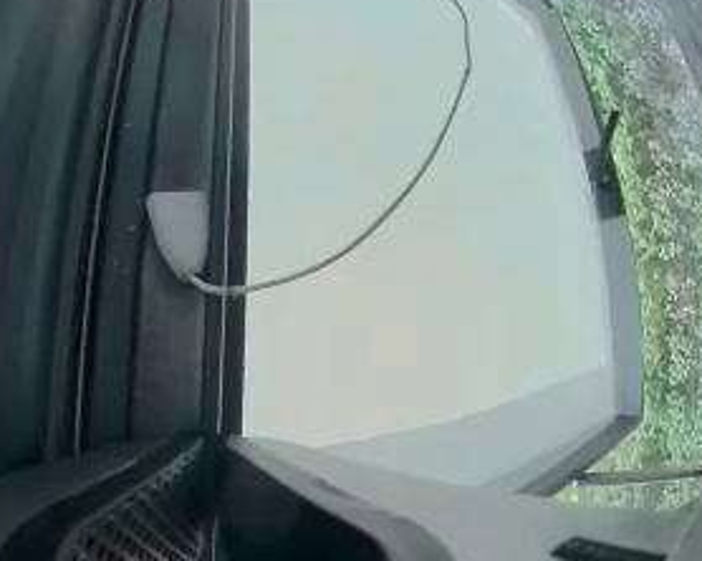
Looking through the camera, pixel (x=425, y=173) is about 35.8 centimetres away.
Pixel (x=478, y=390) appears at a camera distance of 35.9 centimetres.
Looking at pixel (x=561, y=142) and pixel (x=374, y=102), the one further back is pixel (x=561, y=142).
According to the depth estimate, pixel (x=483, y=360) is 37.0 centimetres from the camera.
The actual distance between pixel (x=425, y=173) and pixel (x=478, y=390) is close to 20.1 centimetres.
